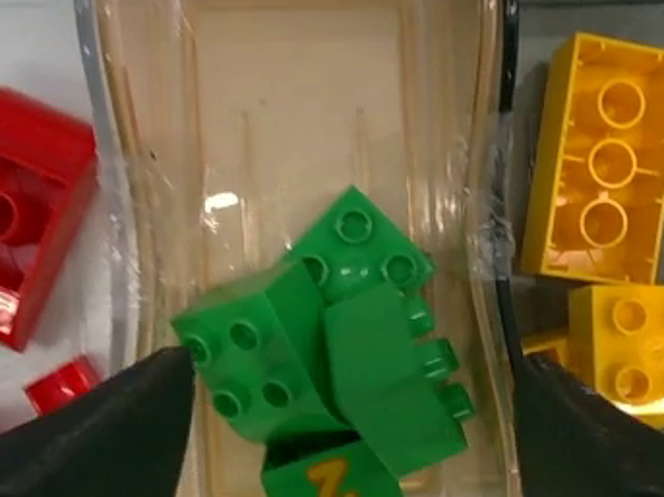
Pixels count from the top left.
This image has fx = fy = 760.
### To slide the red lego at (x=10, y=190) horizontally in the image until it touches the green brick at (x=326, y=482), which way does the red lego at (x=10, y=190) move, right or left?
right

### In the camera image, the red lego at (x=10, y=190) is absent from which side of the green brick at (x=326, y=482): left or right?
right

